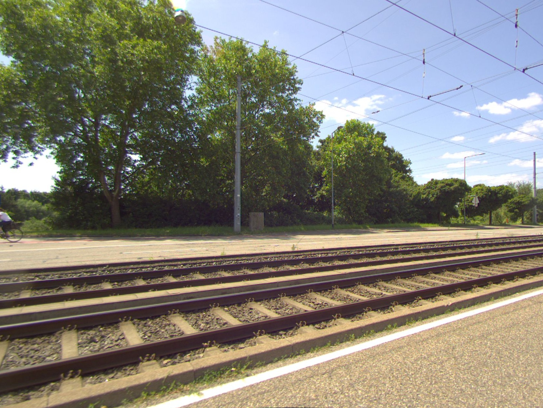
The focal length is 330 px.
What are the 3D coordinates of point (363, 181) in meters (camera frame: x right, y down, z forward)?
(11.75, -2.79, 41.67)

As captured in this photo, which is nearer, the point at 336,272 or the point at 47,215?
the point at 336,272

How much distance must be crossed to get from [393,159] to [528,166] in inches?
1180

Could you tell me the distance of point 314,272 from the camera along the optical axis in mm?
8555

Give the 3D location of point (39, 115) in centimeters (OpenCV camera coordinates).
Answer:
(-1675, -617, 2531)

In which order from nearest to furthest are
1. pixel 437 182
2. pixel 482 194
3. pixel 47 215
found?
pixel 47 215, pixel 437 182, pixel 482 194

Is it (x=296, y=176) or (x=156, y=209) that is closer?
(x=156, y=209)

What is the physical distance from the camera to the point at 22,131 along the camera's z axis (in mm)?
22109

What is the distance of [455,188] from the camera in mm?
37739

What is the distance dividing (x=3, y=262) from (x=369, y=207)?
3212 cm

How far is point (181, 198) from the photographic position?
1311 inches

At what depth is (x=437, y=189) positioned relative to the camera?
126ft

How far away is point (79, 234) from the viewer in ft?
78.8

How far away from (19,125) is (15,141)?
6.79 m

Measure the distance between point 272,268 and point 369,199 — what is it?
30.4 metres

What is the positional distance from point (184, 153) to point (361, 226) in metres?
17.8

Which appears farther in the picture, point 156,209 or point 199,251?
point 156,209

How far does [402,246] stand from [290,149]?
53.5 feet

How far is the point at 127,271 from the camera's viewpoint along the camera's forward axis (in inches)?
334

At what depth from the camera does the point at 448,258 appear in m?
10.3

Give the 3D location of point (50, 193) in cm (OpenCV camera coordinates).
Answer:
(-1740, -81, 2755)

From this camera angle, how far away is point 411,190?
4438 cm

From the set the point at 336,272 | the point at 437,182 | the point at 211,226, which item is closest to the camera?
the point at 336,272
